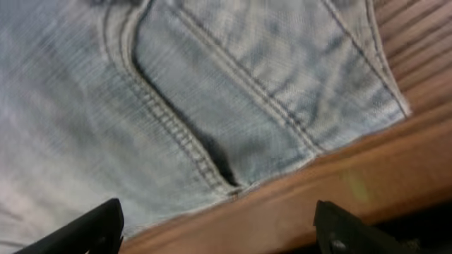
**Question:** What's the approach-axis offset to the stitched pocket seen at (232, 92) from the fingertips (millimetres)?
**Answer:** 40 millimetres.

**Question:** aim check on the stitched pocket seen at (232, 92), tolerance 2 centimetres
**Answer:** no

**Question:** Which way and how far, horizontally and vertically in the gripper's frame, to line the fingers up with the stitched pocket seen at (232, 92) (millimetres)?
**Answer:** Right 4 millimetres, up 39 millimetres.

